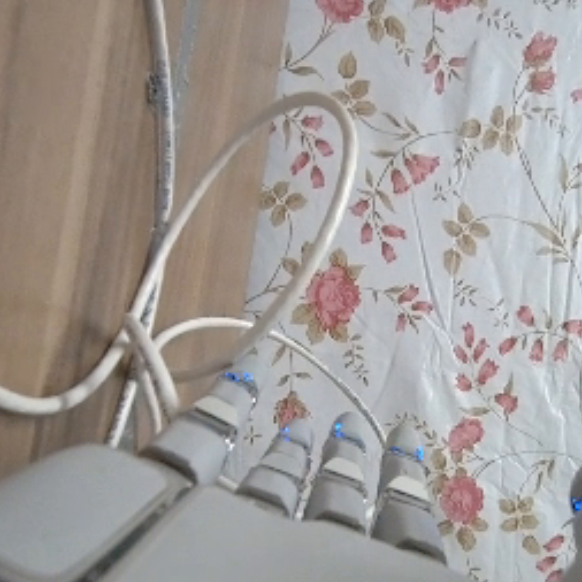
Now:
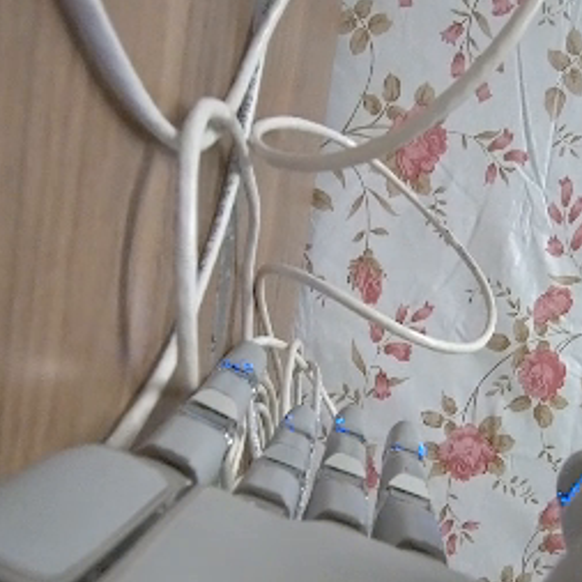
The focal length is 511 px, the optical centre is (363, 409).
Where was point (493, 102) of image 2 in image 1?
[399, 262]
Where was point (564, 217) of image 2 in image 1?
[469, 357]
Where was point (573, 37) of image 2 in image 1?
[463, 210]
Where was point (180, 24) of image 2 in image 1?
[64, 310]
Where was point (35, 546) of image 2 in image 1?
on the gripper
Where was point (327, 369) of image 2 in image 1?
hidden
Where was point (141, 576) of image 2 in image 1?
on the gripper
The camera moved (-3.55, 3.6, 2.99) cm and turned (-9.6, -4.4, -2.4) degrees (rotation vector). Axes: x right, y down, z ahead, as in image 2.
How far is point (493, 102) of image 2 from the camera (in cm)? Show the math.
In image 1: (399, 262)
Lens distortion: small, but non-square pixels can throw off triangulation
Depth by eye ≈ 47.8 cm
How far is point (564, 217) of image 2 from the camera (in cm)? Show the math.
In image 1: (469, 357)
Lens distortion: small, but non-square pixels can throw off triangulation
Depth by eye ≈ 49.7 cm
